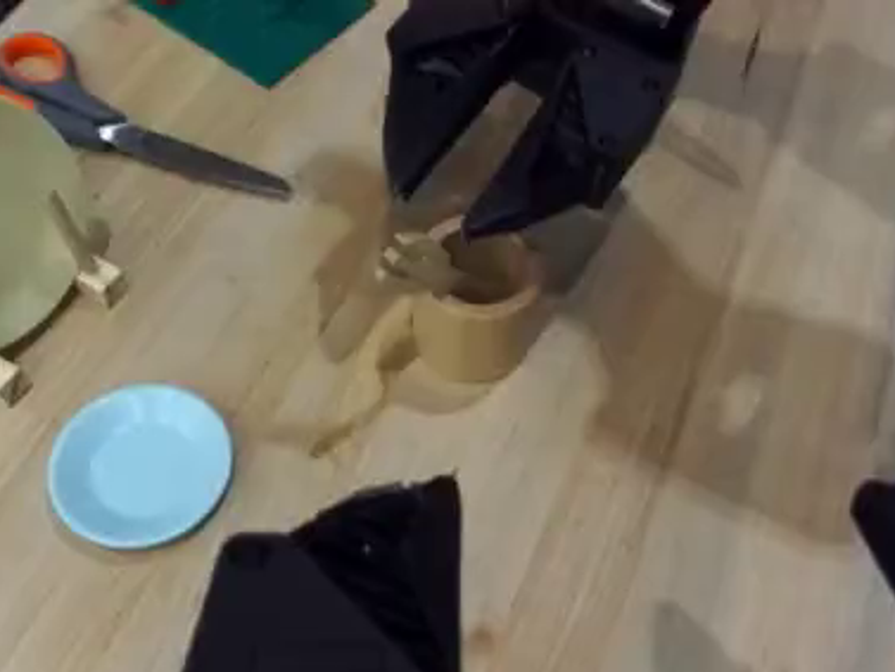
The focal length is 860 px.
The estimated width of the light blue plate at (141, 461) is 3 inches.
